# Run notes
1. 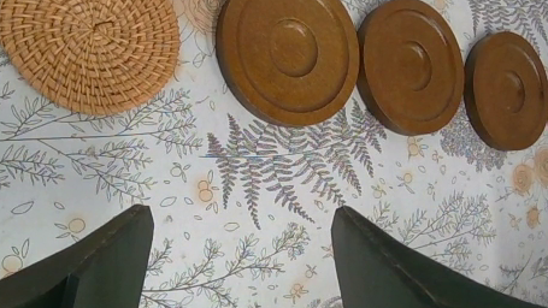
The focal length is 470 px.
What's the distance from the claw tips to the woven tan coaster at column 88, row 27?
The woven tan coaster at column 88, row 27 is located 6.7 inches from the end effector's fingertips.

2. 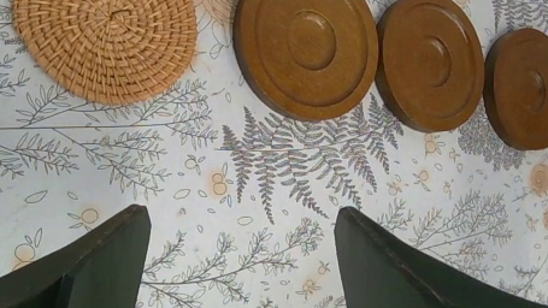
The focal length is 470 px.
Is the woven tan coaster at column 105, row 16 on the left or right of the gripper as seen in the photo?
With the gripper as reference, the woven tan coaster at column 105, row 16 sits to the left.

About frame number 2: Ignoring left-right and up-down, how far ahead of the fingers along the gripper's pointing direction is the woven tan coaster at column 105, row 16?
Counting only the direction the gripper points, the woven tan coaster at column 105, row 16 is ahead of the jaw tips by 5.7 inches.

